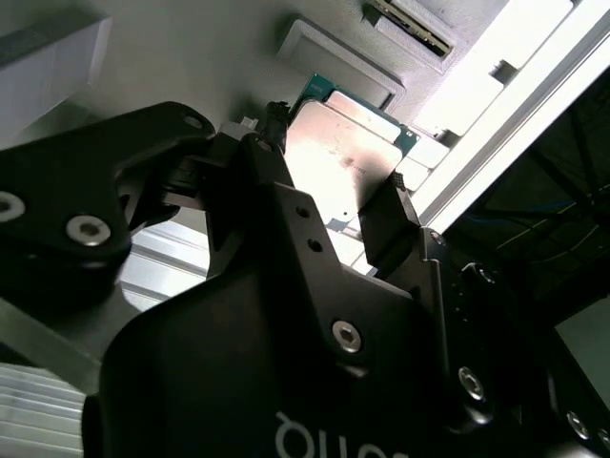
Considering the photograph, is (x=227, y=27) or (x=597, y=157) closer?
(x=227, y=27)

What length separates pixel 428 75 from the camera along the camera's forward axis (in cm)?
17.5

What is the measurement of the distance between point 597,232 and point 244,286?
161.2 centimetres

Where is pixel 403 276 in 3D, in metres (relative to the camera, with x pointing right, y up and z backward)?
(0.032, -0.015, -0.119)

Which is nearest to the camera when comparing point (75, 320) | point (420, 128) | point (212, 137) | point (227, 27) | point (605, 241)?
point (75, 320)

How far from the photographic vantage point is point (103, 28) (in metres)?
0.158

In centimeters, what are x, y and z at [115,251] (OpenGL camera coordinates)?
(-3.1, -0.4, -6.3)

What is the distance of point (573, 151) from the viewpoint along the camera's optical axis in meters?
1.087

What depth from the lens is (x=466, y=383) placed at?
2.92 inches

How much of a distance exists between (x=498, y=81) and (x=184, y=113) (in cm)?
15.7

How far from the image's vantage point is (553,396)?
3.47 inches

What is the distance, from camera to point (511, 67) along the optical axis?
181 mm

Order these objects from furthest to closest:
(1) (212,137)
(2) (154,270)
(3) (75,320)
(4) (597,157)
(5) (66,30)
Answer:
(4) (597,157) → (2) (154,270) → (5) (66,30) → (1) (212,137) → (3) (75,320)

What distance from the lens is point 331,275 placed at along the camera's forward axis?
79 mm

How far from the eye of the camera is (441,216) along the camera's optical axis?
0.235 metres

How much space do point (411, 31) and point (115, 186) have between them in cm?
12.1

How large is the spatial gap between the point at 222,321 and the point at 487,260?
1479mm

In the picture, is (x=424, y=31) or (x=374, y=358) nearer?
(x=374, y=358)

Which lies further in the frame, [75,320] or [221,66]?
[221,66]

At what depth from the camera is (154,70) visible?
0.172m

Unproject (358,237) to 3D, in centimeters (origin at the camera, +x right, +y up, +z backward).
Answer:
(3.6, -0.6, -24.7)

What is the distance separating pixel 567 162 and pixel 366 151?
1243 millimetres

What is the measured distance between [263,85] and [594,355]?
125.8cm
